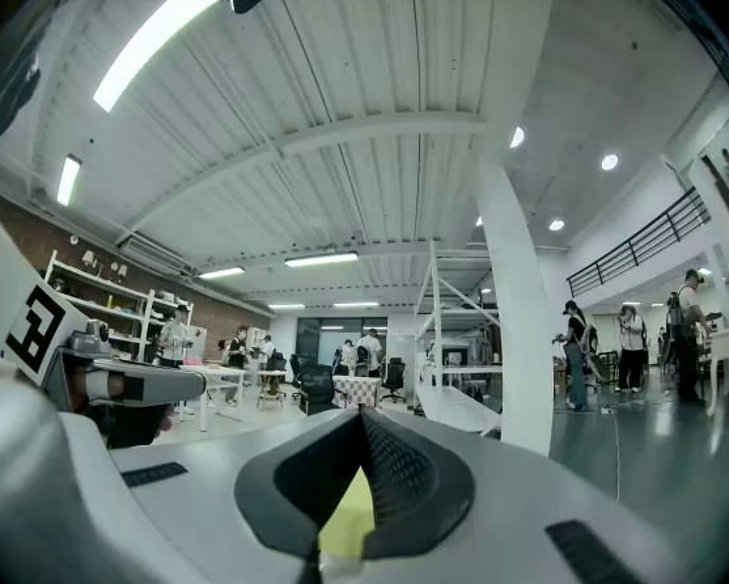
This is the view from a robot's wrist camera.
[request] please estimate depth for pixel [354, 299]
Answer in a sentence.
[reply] Seen from the camera, pixel [354, 299] lies at a depth of 506.7cm.
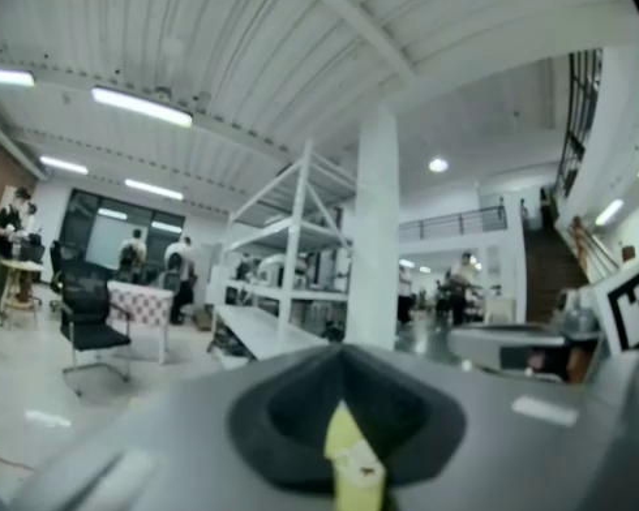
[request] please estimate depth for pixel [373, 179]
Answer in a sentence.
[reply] Seen from the camera, pixel [373, 179] lies at a depth of 127.3cm.
